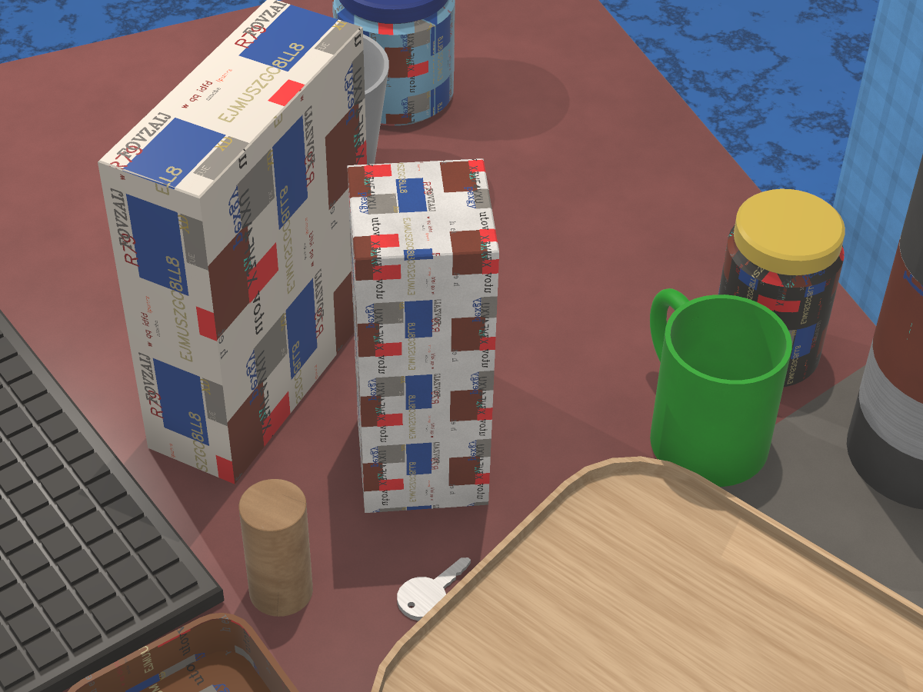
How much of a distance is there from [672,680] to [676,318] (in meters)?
0.20

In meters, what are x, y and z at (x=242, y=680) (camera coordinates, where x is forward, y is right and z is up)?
(0.866, -0.112, -0.171)

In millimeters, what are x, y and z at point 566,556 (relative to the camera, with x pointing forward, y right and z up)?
(925, 57, -115)

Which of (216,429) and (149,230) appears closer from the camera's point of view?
(149,230)

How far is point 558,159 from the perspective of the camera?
1.17 metres

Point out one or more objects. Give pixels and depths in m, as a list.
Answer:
- key [428,590]: 0.907 m

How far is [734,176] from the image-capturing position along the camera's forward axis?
116.1 centimetres

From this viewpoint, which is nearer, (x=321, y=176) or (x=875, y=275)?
(x=321, y=176)

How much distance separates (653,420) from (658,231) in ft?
0.61

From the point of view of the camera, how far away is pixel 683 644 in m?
0.89

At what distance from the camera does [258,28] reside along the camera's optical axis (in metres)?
0.91

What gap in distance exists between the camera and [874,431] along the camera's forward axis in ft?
3.10

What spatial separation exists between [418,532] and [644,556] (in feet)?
0.41

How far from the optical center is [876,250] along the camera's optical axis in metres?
1.71

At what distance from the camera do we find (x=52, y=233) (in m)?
1.11

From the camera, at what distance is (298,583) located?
2.901 feet

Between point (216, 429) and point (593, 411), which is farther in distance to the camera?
point (593, 411)

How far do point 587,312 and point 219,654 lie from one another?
1.087 ft
